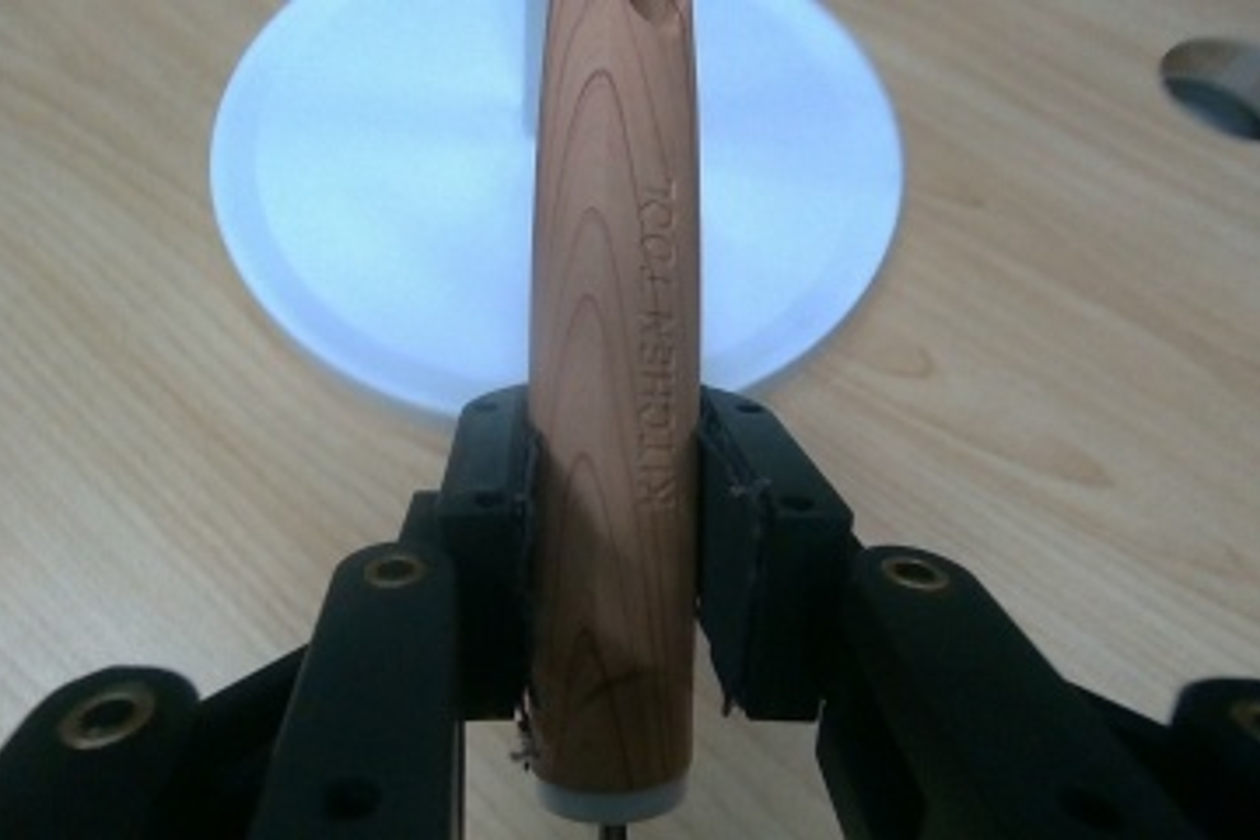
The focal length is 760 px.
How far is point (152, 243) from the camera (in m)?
0.228
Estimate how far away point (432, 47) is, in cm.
24.6
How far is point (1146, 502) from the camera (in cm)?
19.1
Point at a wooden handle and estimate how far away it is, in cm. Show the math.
Position in the image: (614, 299)
Endpoints: (530, 397), (698, 397)
Size in the image = 698 - 530 = 168 px
Real size ≈ 2.1 cm
Distance from the camera = focal length · real size / size in the image = 760 · 2.1 / 168 = 9.5 cm
